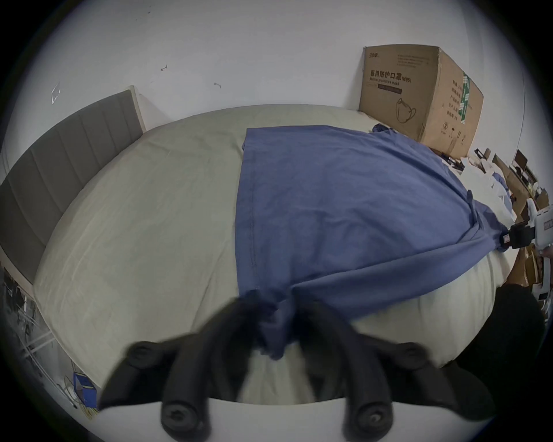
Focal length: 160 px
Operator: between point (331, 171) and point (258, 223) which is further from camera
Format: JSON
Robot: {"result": "point (331, 171)"}
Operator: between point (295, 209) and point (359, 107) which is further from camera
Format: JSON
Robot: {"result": "point (359, 107)"}
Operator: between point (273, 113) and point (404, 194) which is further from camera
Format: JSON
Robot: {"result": "point (273, 113)"}
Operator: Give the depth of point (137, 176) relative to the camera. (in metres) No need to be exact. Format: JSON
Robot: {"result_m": 0.29}
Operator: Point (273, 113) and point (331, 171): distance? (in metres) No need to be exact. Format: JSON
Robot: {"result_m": 0.54}
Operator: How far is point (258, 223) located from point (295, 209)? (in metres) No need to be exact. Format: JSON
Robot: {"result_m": 0.05}
